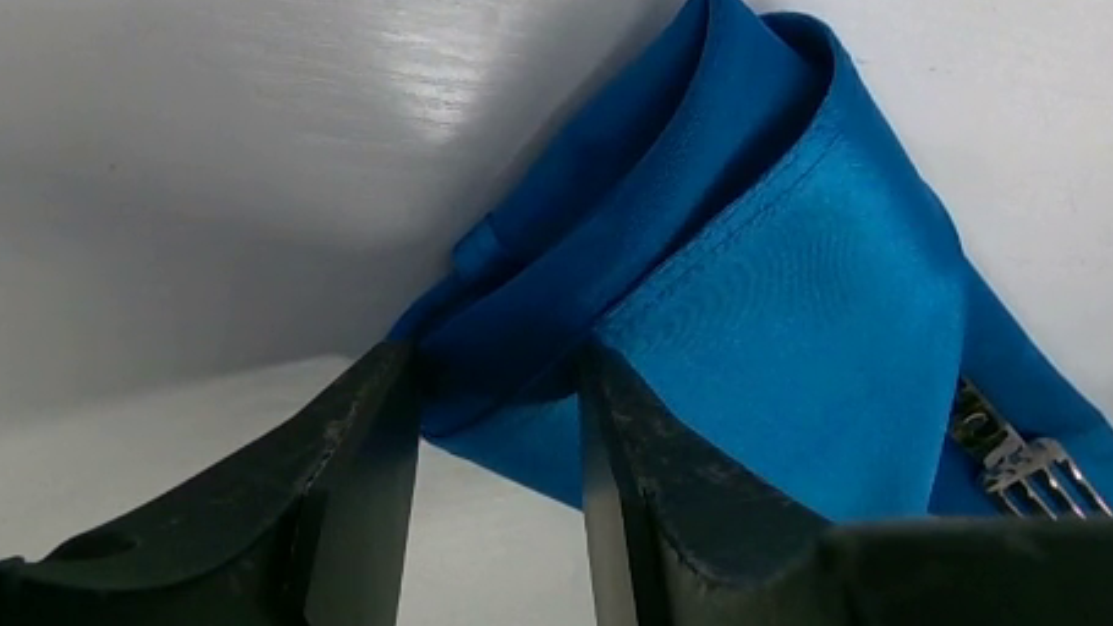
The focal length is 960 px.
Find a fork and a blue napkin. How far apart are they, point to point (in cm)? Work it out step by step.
Fork: pixel (1031, 480), depth ≈ 25.6 cm
Blue napkin: pixel (732, 223), depth ≈ 14.5 cm
Difference in the image plane ≈ 12.2 cm
Depth difference = 25.6 - 14.5 = 11.1 cm
Distance = sqrt(difference in the image plane^2 + depth difference^2) = sqrt(12.2^2 + 11.1^2) = 16.5 cm
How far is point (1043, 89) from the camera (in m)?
0.194
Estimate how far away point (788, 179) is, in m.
0.146
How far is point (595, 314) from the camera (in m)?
0.145
